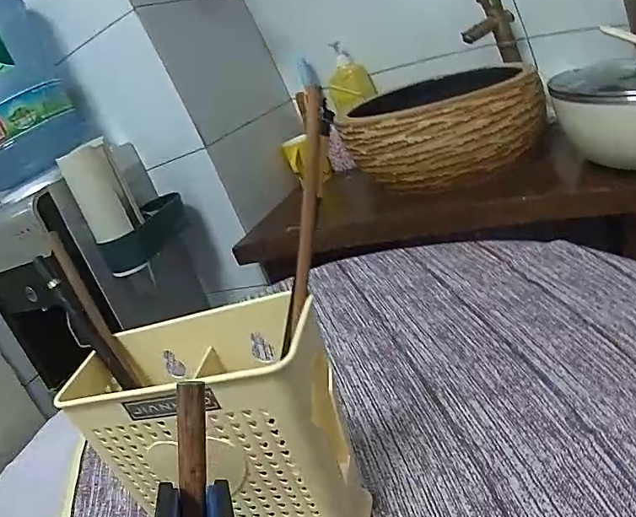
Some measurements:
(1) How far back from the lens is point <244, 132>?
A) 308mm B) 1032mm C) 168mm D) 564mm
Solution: B) 1032mm
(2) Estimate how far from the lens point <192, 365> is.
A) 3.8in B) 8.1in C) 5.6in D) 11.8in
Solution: D) 11.8in
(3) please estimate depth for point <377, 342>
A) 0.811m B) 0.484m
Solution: B) 0.484m
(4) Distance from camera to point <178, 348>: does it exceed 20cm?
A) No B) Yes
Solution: B) Yes
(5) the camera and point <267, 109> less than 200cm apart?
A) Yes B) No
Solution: A) Yes
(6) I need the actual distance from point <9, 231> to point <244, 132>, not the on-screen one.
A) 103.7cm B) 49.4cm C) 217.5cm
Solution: B) 49.4cm
